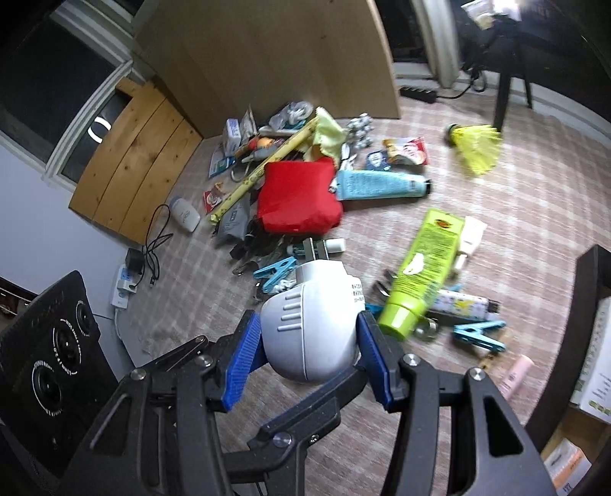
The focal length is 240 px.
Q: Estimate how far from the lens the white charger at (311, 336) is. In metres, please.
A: Its depth is about 0.105 metres.
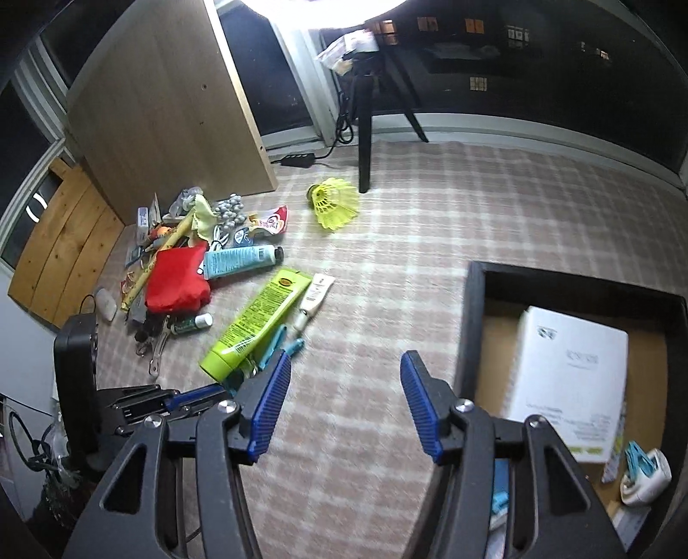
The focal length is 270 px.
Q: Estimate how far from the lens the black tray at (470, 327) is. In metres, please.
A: Its depth is about 0.189 metres.
